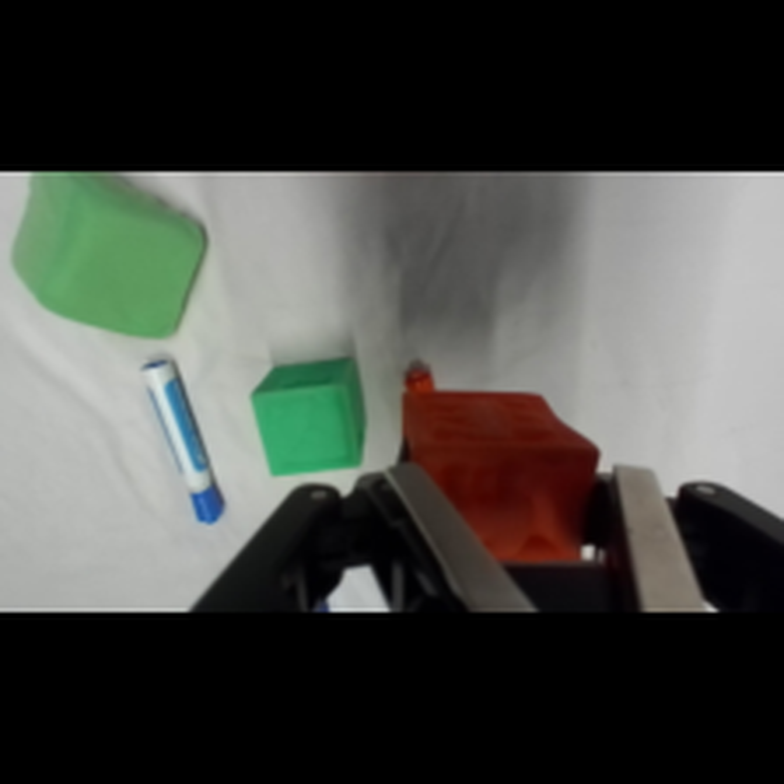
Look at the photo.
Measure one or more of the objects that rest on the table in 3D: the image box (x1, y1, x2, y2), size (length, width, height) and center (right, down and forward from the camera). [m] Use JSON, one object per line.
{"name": "green cube", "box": [14, 172, 206, 340], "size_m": [0.088, 0.077, 0.045], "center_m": [-0.159, -0.078, 0.237]}
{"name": "green cube", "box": [252, 360, 364, 476], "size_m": [0.059, 0.057, 0.050], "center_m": [-0.047, 0.012, 0.265]}
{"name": "blue and white marker", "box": [144, 360, 224, 525], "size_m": [0.118, 0.019, 0.015], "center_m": [-0.139, 0.036, 0.292]}

